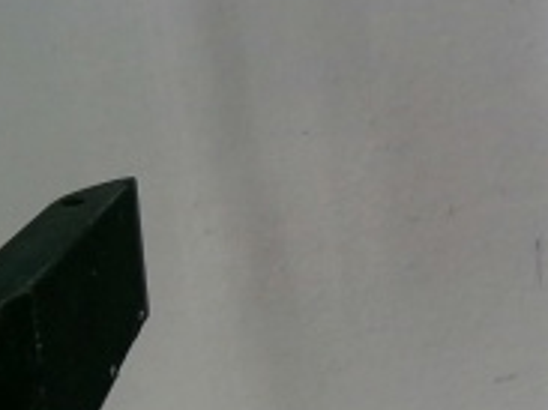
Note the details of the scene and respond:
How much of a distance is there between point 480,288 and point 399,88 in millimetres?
66

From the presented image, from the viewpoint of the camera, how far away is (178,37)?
0.168 metres

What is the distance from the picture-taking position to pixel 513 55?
0.176 metres

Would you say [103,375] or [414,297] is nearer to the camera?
[103,375]

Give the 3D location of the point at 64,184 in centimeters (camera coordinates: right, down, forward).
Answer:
(-5.5, -0.6, 17.6)

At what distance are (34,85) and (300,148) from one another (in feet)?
0.230

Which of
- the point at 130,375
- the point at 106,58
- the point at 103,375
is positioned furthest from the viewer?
the point at 130,375

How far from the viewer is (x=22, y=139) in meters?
0.173

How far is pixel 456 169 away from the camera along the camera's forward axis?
183mm

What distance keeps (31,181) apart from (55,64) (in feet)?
0.102

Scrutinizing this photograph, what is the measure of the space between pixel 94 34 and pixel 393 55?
78 mm

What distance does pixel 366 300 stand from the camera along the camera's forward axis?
0.627ft

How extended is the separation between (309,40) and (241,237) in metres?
0.057

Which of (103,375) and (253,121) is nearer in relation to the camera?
(103,375)

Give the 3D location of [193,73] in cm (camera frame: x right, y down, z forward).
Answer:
(-2.1, -3.5, 17.1)

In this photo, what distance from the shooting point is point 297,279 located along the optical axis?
0.188 m

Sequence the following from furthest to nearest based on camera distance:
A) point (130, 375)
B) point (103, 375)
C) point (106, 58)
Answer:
point (130, 375)
point (106, 58)
point (103, 375)

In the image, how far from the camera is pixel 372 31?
0.562 feet

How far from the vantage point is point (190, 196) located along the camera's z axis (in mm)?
179

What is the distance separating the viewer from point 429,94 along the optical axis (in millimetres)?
177

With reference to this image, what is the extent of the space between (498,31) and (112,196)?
125 mm

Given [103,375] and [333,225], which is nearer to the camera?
[103,375]

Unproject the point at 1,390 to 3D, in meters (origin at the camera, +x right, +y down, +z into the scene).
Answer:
(-0.027, 0.019, 0.069)
